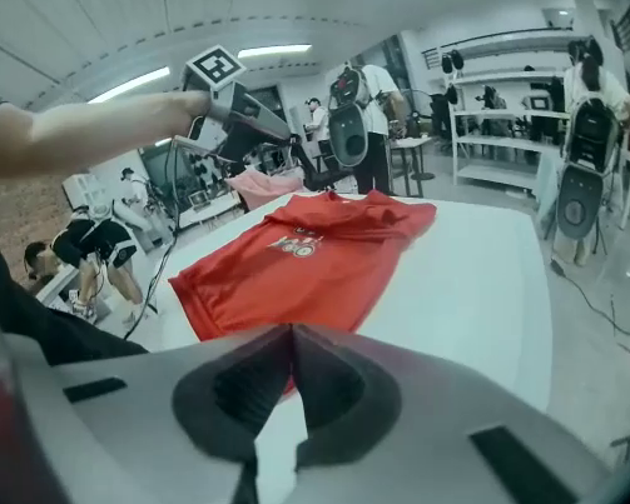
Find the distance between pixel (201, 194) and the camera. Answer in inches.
Approx. 141.7 in
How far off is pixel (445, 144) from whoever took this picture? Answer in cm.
Approx. 297.5 cm
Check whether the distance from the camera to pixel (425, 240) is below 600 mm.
Yep
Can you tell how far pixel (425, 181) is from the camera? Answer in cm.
Approx. 270.6 cm
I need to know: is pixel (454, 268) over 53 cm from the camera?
Nope
